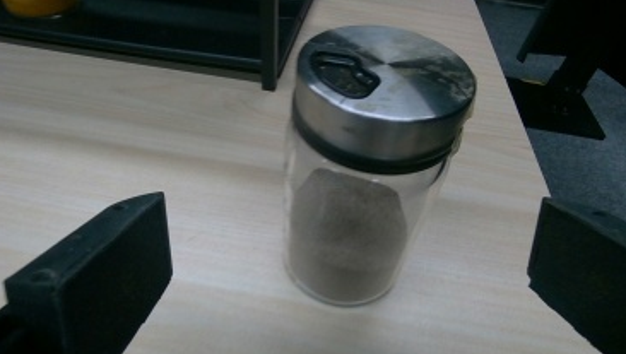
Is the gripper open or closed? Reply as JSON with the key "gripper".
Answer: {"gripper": "open"}
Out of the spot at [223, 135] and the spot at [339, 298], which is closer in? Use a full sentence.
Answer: The spot at [223, 135] and the spot at [339, 298] differ in depth, and the closer of them is the spot at [339, 298].
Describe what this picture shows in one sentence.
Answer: A glass shaker with a metal lid, partly filled with greyish powder, stands on a light wooden table between two dark gripper jaws.
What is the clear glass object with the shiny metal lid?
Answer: A shaker of ground seasoning
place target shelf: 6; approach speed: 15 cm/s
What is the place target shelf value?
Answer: 6
